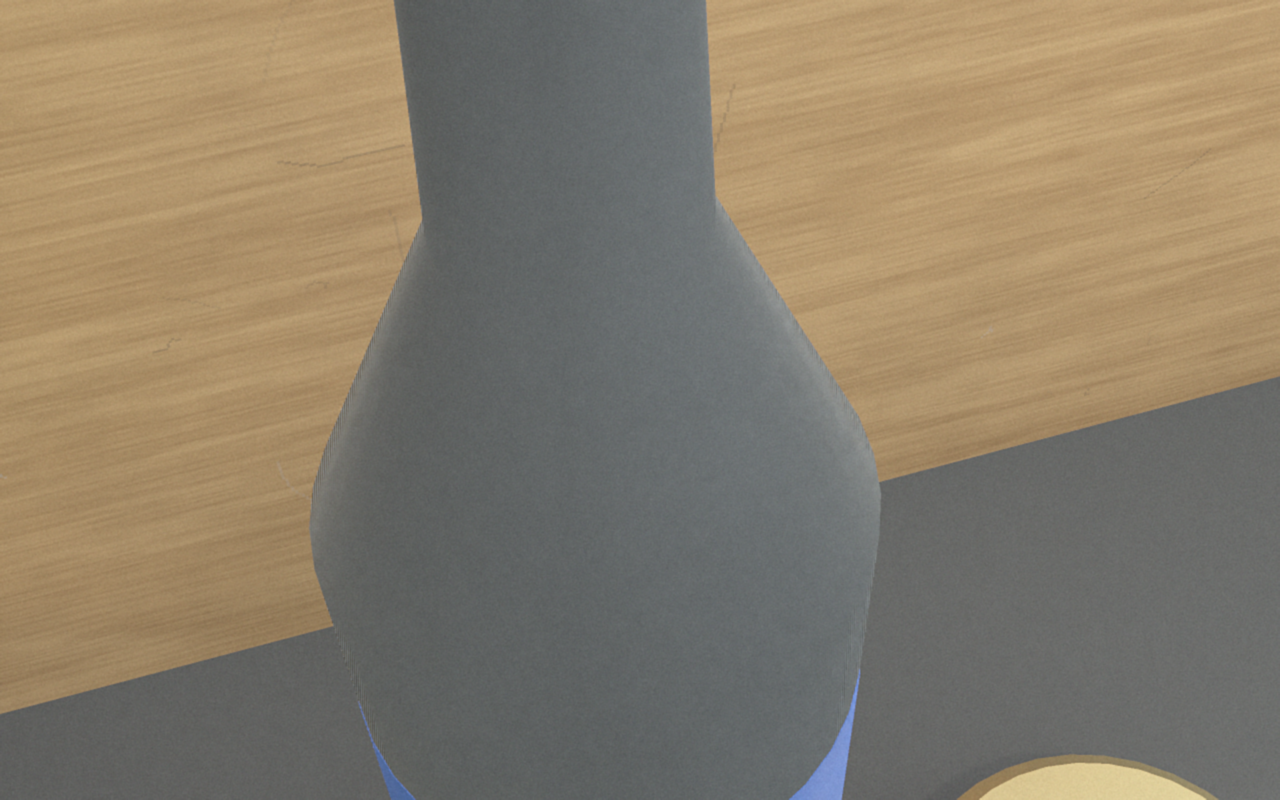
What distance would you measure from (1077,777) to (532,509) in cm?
21.4

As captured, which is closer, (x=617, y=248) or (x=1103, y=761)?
(x=617, y=248)

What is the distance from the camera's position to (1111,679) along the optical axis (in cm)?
40.9

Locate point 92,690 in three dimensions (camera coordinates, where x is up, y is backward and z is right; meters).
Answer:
(-0.073, -0.416, -0.138)

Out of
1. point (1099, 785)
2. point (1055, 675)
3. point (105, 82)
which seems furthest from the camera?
point (1055, 675)

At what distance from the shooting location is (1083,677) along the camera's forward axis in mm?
409

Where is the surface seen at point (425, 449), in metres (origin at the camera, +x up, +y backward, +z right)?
(-0.006, -0.185, -0.024)

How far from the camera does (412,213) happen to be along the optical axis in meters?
0.33

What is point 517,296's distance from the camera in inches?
6.63

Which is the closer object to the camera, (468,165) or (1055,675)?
(468,165)

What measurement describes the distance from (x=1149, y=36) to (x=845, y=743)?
0.591ft

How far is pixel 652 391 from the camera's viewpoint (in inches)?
6.94

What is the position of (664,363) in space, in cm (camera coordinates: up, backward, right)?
(0.4, -17.6, 0.3)

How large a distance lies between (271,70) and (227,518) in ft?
0.42

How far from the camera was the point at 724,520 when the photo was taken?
0.19 m

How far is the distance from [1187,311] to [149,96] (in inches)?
10.63

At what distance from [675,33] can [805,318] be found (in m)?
0.24

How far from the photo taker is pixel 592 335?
0.17 m

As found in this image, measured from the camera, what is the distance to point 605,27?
0.472ft

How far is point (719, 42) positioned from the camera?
31.5 centimetres

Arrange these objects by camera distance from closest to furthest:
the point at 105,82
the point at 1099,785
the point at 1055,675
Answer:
1. the point at 105,82
2. the point at 1099,785
3. the point at 1055,675

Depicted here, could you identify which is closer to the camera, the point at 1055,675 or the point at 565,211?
the point at 565,211

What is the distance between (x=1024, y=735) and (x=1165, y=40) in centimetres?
16.6
